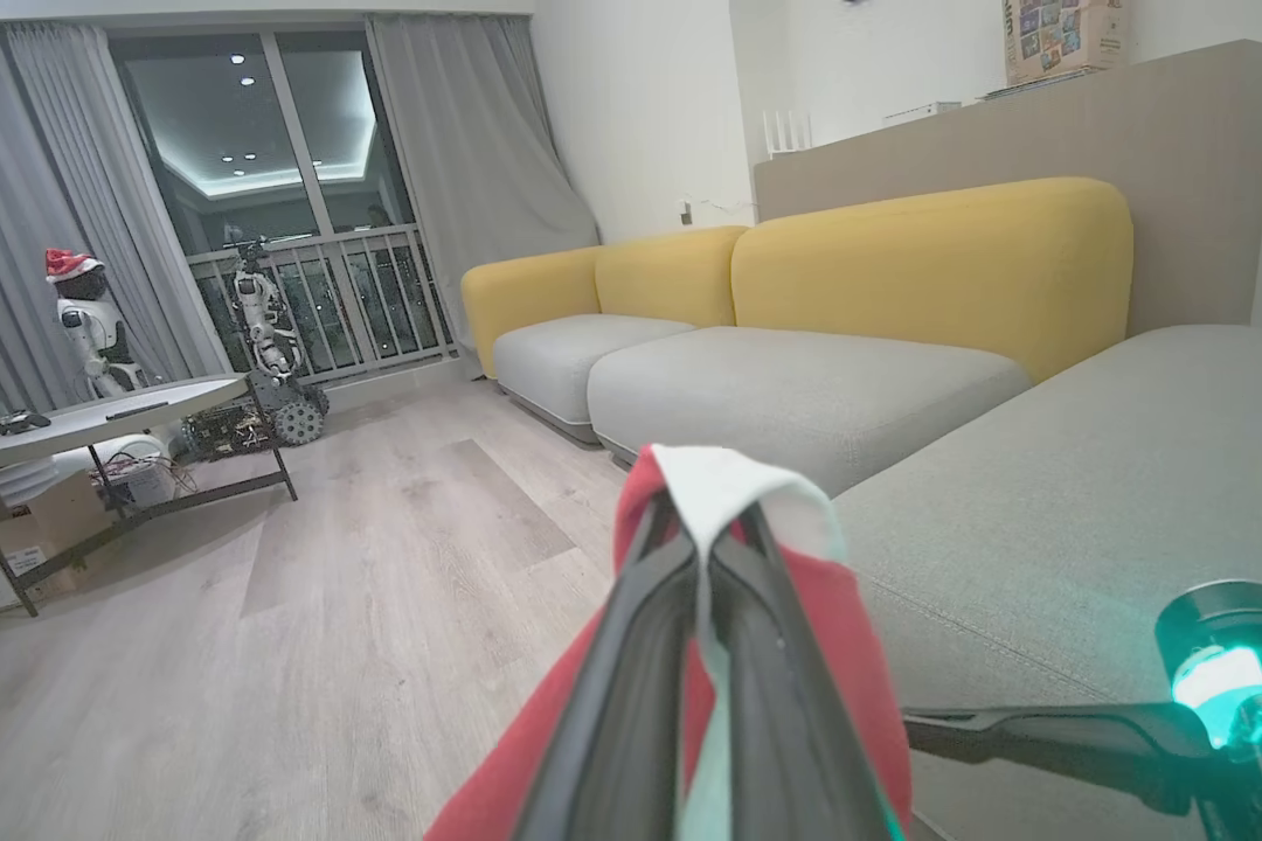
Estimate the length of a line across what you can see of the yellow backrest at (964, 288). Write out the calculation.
Real span ≈ 120.6 cm
Edge pixels: (736, 315), (1132, 269)
Span in pixels = √((1132 − 736)² + (315 − 269)²) = 399 px
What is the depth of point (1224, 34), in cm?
114.4
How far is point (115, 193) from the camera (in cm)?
263.0
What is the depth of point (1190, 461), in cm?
60.5
